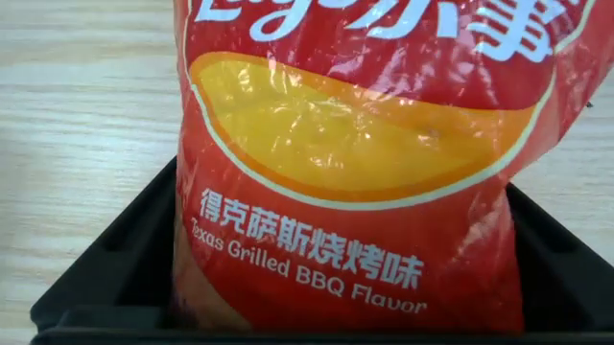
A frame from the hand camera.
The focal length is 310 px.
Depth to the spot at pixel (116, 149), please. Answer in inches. 6.3
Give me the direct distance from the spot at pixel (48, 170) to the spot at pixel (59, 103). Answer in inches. 1.4
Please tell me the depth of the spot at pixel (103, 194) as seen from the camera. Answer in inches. 6.1
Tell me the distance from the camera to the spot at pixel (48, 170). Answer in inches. 6.2
